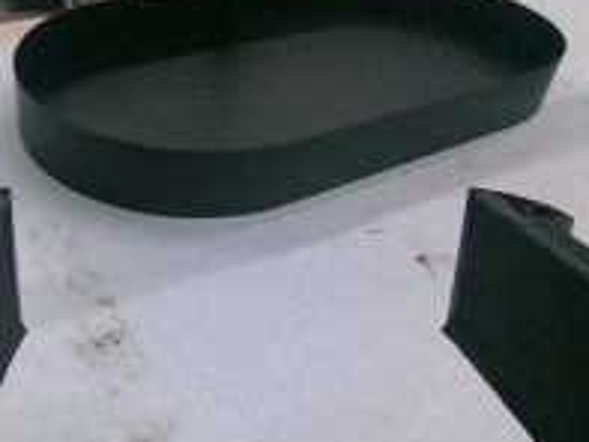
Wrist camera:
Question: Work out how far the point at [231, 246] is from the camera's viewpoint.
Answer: 24.4 cm.

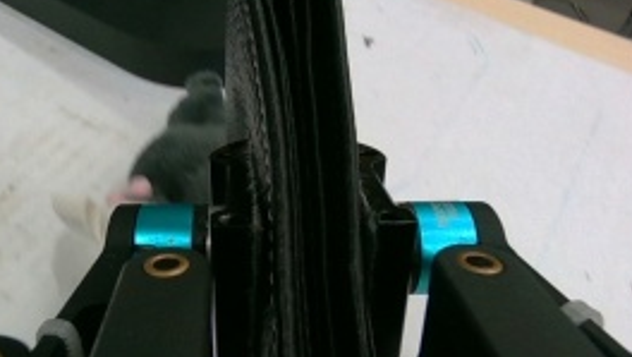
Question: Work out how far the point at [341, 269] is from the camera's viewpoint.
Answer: 8.3 cm.

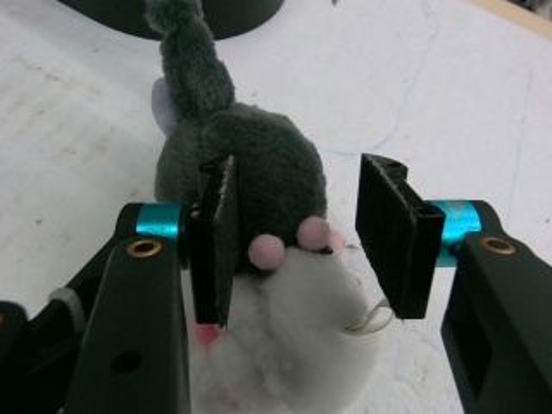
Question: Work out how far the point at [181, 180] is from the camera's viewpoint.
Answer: 11.5 cm.

